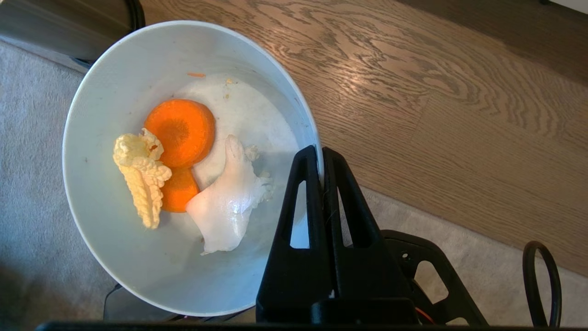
Work out how far the scraps @ [183, 170] is from the camera's viewpoint. Answer in m. Number only. -> 0.162
How far is it from the spot at [546, 146] over to the spot at [171, 37]? Answer in m. Number only. -> 0.880
Locate the dish and estimate the distance from the camera (m). -> [183, 264], 0.149 m
Range to the spot at [262, 113]? Answer in m. Number only. -> 0.155
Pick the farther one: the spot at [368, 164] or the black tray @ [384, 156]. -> Not visible
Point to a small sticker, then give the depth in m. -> No small sticker in this image
